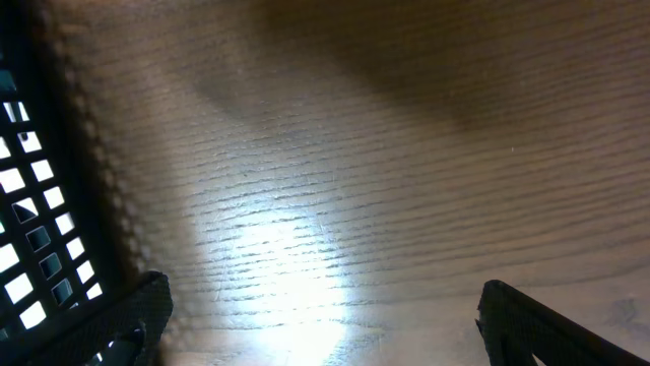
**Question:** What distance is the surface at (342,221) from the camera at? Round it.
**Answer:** 0.17 metres.

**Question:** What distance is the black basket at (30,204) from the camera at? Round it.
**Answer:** 0.13 metres.

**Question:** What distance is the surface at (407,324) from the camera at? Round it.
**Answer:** 0.18 metres.

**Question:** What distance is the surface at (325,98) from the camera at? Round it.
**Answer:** 0.15 metres.

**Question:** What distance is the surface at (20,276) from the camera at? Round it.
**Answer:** 0.12 metres.

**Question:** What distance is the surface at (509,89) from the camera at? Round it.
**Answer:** 0.15 metres.

